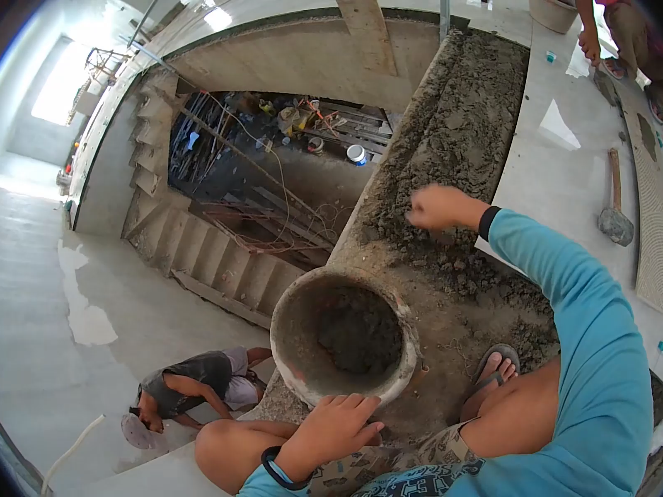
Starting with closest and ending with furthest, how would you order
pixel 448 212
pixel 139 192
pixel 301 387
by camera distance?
pixel 448 212, pixel 301 387, pixel 139 192

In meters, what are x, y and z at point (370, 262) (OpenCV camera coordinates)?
(0.097, 0.036, 0.634)

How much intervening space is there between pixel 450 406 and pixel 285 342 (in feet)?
1.459

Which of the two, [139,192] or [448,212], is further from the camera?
[139,192]

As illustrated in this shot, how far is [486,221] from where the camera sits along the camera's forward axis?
1.051ft

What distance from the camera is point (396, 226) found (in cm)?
60.5

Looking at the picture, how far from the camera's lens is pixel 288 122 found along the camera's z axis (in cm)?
409.3

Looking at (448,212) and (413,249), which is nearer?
(448,212)

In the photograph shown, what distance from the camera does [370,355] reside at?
1.760 ft

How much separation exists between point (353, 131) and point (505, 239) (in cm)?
418.0

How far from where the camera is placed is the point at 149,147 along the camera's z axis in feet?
7.249

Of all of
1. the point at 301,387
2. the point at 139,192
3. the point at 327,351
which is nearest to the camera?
the point at 301,387

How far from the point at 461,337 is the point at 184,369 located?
137.8 centimetres

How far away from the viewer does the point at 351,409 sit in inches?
11.93

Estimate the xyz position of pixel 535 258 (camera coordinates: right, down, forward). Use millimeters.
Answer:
(267, 8, 256)

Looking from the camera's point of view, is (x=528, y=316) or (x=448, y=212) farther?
(x=528, y=316)

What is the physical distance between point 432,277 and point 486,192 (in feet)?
0.795

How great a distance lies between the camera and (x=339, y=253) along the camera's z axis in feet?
2.196

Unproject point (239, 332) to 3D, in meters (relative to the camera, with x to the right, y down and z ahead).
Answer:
(-0.976, 0.860, 2.443)

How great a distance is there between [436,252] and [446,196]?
211mm

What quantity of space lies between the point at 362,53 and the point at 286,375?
4.464 ft

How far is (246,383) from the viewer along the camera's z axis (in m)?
1.310

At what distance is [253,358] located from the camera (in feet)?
5.228
